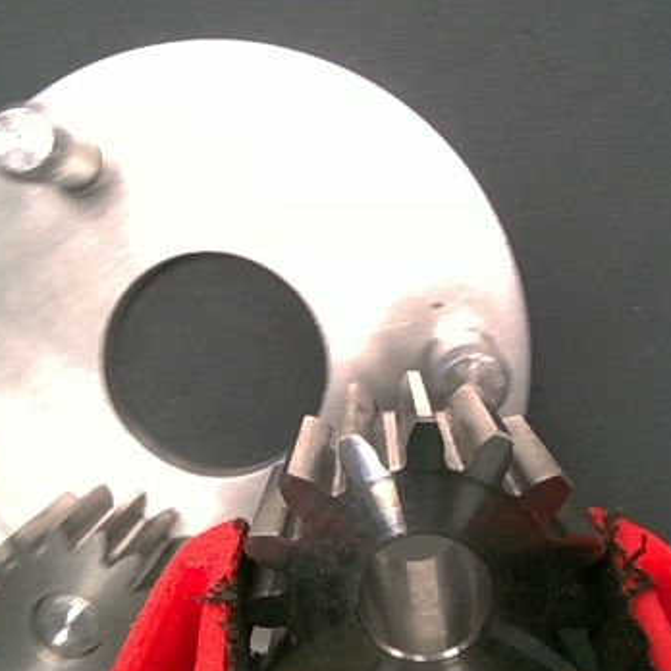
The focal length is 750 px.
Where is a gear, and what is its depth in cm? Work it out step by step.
Location: (425, 554)
Edges: (280, 661), (562, 477)
Size in the image = √((562 - 280)² + (661 - 477)²) = 337 px
Real size ≈ 3.9 cm
Distance from the camera = focal length · real size / size in the image = 750 · 3.9 / 337 = 8.7 cm
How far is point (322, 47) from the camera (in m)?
0.16
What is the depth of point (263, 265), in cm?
15.8
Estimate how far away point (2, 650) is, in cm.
14.7
